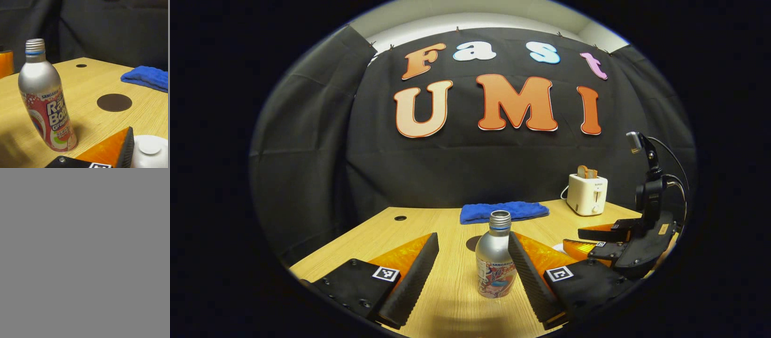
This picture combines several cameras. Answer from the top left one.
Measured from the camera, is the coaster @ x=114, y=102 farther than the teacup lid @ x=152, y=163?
yep
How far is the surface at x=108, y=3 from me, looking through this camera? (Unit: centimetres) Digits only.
60.3
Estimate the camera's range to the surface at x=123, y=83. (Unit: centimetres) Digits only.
48.9
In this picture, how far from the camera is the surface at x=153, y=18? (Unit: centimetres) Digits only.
45.6
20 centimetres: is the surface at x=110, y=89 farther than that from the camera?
yep
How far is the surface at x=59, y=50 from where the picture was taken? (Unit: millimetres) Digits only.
1001
